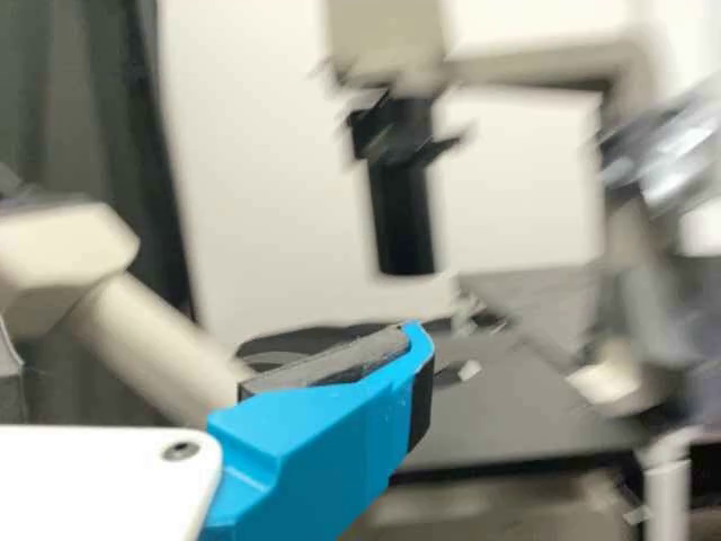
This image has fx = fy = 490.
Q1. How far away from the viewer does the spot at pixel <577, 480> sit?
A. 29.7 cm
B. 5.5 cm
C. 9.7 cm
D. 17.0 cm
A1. A.

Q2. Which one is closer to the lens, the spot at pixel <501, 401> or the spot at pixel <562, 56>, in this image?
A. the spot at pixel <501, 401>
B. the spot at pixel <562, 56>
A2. B.

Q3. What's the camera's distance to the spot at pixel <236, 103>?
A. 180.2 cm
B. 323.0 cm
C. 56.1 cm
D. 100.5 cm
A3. D.

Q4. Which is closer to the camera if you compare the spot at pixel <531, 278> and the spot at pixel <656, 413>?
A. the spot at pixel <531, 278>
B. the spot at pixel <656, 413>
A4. B.

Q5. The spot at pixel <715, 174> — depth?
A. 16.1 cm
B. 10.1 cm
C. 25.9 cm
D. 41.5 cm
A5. C.

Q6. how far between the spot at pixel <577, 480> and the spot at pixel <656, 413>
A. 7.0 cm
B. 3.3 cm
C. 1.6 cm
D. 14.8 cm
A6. A.

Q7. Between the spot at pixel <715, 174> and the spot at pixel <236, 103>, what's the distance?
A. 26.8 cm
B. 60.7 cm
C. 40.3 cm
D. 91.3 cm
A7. D.

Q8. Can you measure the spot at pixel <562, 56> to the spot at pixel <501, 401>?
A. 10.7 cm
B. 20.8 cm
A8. B.

